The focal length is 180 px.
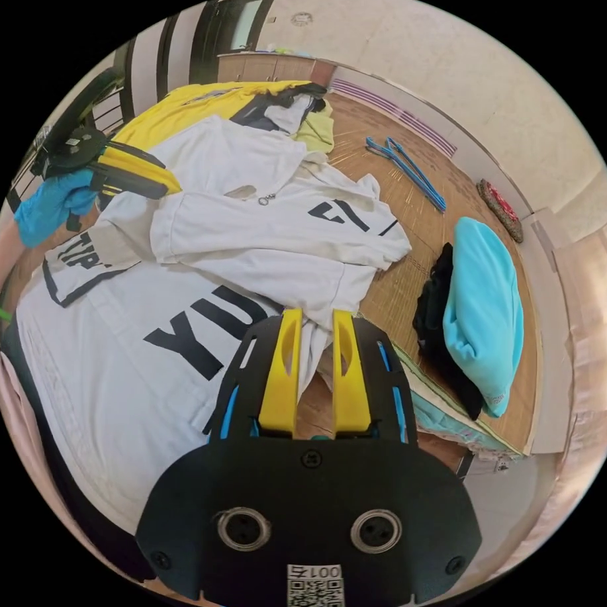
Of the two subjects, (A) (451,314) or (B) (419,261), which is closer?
(A) (451,314)

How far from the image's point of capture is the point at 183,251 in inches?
7.40

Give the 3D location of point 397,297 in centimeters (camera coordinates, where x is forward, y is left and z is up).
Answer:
(26.4, -14.5, 1.0)

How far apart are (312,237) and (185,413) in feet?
0.719

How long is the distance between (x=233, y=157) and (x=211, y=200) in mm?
144

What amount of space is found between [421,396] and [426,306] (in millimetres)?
141

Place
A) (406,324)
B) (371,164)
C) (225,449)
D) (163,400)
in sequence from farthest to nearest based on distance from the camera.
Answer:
(371,164) → (406,324) → (163,400) → (225,449)

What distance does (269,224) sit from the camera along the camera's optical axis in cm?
21.3

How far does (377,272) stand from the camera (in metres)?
0.269

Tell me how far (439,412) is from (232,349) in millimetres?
347

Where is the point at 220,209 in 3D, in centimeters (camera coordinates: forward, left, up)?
(20.1, 10.2, 11.7)

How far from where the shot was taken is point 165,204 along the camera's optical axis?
0.598ft

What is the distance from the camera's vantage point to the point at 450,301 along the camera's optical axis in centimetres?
20.9

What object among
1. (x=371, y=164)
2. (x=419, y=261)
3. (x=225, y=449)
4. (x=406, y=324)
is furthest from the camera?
(x=371, y=164)

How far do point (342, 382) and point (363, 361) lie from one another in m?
0.015

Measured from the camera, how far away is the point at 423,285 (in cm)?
29.1

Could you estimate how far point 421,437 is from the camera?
2.271 ft

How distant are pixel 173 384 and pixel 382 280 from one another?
0.287 meters

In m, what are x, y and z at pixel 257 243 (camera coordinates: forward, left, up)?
(0.198, 0.051, 0.066)

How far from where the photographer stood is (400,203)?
0.377m

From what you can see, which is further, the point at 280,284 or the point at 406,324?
the point at 406,324

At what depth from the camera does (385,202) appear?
1.172 feet

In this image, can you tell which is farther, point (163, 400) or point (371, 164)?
point (371, 164)
